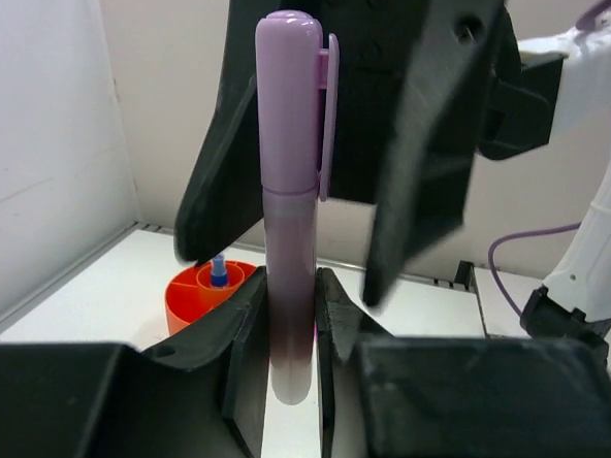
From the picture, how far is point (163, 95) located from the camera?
0.803 meters

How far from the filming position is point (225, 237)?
0.112 metres

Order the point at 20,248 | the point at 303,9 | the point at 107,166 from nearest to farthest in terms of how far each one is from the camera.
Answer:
1. the point at 303,9
2. the point at 20,248
3. the point at 107,166

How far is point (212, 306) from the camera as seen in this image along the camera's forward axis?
1.715 ft

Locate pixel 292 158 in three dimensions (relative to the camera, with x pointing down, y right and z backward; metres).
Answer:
(-0.017, -0.003, -0.098)

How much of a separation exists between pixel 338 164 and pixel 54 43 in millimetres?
715

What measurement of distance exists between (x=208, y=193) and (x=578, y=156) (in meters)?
0.770

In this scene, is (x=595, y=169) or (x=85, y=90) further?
(x=85, y=90)

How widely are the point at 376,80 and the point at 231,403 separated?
4.72 inches

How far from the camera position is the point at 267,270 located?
0.120m

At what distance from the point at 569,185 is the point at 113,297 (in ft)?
2.657

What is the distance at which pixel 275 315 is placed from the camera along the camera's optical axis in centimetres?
12.6

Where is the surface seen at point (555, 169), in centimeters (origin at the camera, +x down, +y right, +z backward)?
(-10.5, 44.2, -70.2)

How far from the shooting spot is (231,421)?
0.217 ft

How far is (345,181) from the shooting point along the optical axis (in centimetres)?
16.2

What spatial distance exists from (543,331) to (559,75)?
348 millimetres

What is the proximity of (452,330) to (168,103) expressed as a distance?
26.74 inches

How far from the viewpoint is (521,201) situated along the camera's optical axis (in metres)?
0.741

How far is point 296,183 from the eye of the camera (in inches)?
3.99

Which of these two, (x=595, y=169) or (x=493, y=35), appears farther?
(x=595, y=169)

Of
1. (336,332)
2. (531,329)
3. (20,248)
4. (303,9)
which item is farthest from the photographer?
(20,248)

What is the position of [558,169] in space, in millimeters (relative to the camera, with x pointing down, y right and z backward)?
(-105, 446, -701)

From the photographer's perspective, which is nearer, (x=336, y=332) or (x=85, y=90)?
(x=336, y=332)
